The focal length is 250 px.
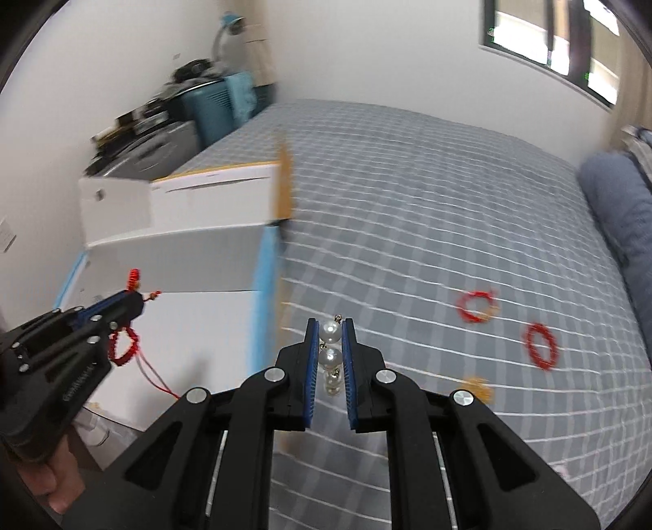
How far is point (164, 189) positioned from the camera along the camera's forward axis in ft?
1.506

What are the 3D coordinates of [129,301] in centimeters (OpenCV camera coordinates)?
(-14.0, 2.5, 13.0)

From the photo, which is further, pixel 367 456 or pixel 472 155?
pixel 472 155

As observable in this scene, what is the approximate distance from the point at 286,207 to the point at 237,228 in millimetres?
144

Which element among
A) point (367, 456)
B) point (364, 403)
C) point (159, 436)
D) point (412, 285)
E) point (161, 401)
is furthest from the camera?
point (412, 285)

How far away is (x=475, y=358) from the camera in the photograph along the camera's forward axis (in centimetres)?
27.0

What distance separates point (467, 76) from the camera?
704mm

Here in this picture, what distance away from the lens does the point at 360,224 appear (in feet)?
1.532

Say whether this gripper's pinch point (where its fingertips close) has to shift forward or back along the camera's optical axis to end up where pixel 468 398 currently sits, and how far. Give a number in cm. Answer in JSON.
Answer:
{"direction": "back", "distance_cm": 7.0}

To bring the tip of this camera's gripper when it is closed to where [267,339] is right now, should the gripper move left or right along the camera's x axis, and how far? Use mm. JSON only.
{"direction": "left", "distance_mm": 61}

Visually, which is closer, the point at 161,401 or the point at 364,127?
the point at 161,401

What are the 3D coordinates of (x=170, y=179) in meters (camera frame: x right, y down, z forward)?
(-0.364, -0.192, 0.457)

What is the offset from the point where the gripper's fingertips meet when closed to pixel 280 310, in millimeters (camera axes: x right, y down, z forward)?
(-67, 21, 180)

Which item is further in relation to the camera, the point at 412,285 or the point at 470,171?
the point at 470,171

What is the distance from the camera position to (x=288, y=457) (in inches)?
8.02

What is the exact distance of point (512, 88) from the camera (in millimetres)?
638

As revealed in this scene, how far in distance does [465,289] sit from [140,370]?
0.501m

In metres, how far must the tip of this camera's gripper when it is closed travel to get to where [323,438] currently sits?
0.173

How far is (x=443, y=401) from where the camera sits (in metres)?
0.065

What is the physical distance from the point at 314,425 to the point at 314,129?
0.937m

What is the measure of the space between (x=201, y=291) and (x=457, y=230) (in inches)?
18.92

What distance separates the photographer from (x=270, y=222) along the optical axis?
0.916 ft

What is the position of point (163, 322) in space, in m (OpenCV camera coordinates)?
(-0.258, 0.087, 0.311)

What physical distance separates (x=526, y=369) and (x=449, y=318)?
0.476ft

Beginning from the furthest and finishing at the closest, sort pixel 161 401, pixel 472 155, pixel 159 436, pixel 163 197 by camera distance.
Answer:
pixel 472 155, pixel 163 197, pixel 161 401, pixel 159 436

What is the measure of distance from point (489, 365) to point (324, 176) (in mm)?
550

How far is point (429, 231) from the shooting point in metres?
0.456
